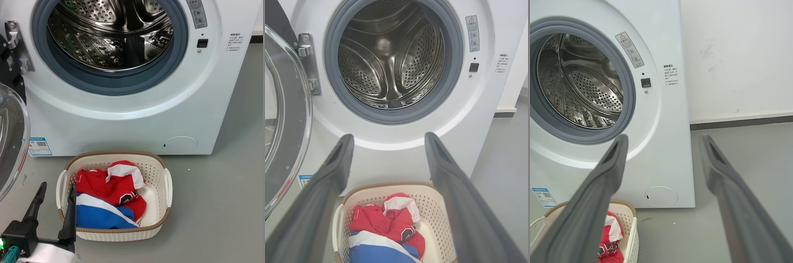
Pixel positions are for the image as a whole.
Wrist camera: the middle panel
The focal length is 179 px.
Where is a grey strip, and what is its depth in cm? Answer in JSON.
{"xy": [472, 32], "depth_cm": 42.6}
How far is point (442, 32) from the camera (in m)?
0.435
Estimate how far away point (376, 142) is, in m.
0.549
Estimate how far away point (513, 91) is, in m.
1.225
